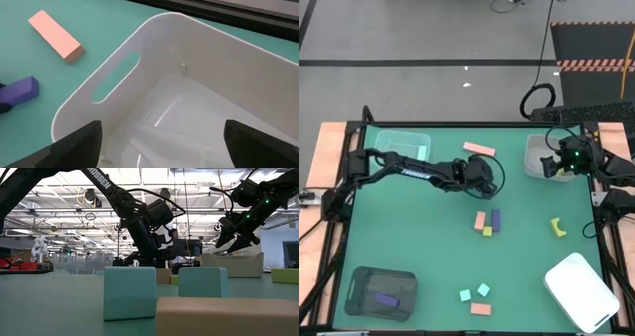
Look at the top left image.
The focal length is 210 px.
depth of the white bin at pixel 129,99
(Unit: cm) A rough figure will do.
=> 20 centimetres.
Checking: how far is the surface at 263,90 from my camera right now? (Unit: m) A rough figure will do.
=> 0.17 metres.
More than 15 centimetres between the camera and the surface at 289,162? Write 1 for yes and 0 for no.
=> 0
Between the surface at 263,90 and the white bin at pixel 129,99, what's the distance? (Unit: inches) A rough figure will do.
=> 5 inches.
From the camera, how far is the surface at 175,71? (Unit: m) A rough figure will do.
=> 0.23 metres.
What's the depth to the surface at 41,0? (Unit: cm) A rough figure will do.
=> 36 centimetres.
